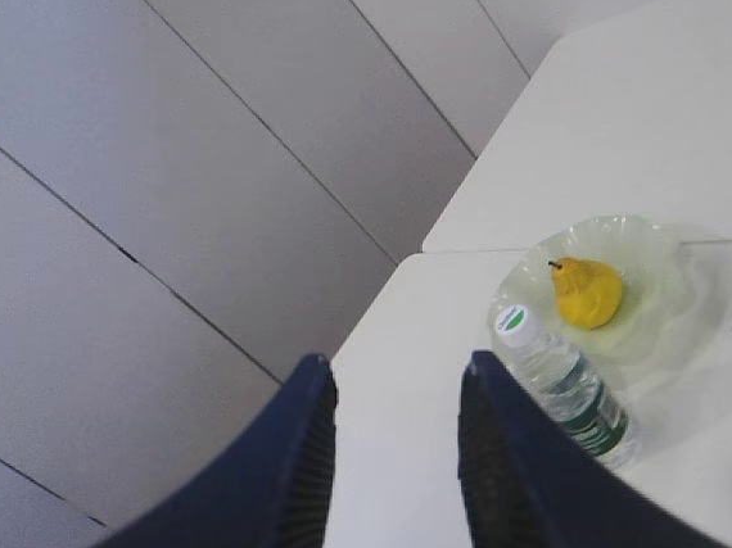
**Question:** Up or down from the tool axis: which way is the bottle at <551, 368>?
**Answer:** down

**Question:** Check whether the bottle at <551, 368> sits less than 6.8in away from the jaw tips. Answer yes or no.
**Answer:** no

